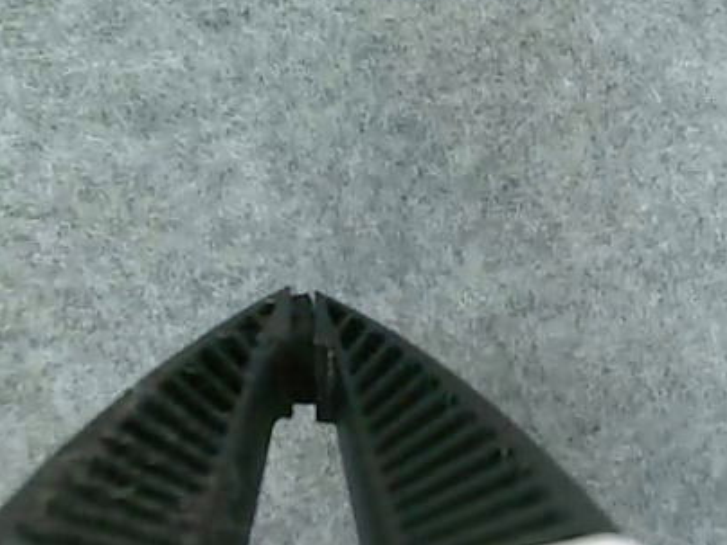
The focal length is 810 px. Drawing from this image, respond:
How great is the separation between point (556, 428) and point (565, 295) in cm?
3.1

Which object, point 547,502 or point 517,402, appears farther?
point 517,402

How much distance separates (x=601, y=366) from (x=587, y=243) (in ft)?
0.095

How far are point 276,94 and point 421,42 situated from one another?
0.126 ft

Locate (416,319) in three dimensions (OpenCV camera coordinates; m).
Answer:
(0.012, 0.011, 0.192)

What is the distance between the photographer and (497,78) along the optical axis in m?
0.199

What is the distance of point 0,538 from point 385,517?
0.133 ft

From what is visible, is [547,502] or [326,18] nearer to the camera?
[547,502]

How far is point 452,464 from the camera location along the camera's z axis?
0.100 meters

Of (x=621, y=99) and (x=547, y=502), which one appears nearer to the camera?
(x=547, y=502)

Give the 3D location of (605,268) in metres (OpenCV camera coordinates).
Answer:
(0.058, -0.001, 0.197)

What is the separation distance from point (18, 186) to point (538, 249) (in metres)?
0.122

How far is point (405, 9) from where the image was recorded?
0.650 ft

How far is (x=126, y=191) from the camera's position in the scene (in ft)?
0.617

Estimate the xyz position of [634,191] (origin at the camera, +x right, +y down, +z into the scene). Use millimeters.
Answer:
(66, -20, 199)

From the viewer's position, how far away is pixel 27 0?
19.0cm

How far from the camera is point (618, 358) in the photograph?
195 millimetres

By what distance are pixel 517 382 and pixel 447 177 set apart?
51mm

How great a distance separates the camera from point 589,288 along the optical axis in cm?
19.6

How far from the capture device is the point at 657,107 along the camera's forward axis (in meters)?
0.201

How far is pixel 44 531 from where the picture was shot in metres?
0.086
